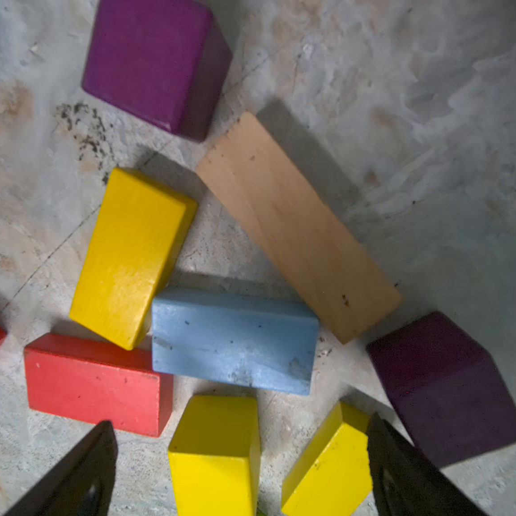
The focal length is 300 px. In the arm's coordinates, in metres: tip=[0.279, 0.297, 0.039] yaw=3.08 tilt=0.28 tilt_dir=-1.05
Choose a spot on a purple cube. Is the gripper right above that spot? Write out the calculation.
Purple cube: pixel (443, 385)
Going straight down, the gripper lands at: (244, 395)
Offset right in the image ≈ 0.060 m
Offset up in the image ≈ 0.020 m
Image right, in the arm's axes = (cos(yaw), sin(yaw)) = (cos(3.08), sin(3.08)) = (-0.998, 0.062)
Image up, in the arm's axes = (-sin(yaw), cos(yaw)) = (-0.062, -0.998)
Move = offset right × image right + offset up × image up = 0.060 × (-0.998, 0.062) + 0.020 × (-0.062, -0.998) = (-0.061, -0.016) m
Goal = tip + move = (0.279, 0.297) + (-0.061, -0.016) = (0.218, 0.281) m
Distance to move = √((-0.061)² + (-0.016)²) = 0.063 m
Lined up (within 0.02 m)? 0.063 ≥ 0.02, so no
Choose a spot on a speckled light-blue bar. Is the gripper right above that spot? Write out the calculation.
Speckled light-blue bar: pixel (237, 340)
Going straight down, the gripper lands at: (244, 395)
Offset right in the image ≈ -0.002 m
Offset up in the image ≈ 0.021 m
Image right, in the arm's axes = (cos(yaw), sin(yaw)) = (cos(3.08), sin(3.08)) = (-0.998, 0.062)
Image up, in the arm's axes = (-sin(yaw), cos(yaw)) = (-0.062, -0.998)
Move = offset right × image right + offset up × image up = -0.002 × (-0.998, 0.062) + 0.021 × (-0.062, -0.998) = (0.001, -0.021) m
Goal = tip + move = (0.279, 0.297) + (0.001, -0.021) = (0.280, 0.276) m
Distance to move = √(0.001² + (-0.021)²) = 0.021 m
Lined up (within 0.02 m)? 0.021 ≥ 0.02, so no
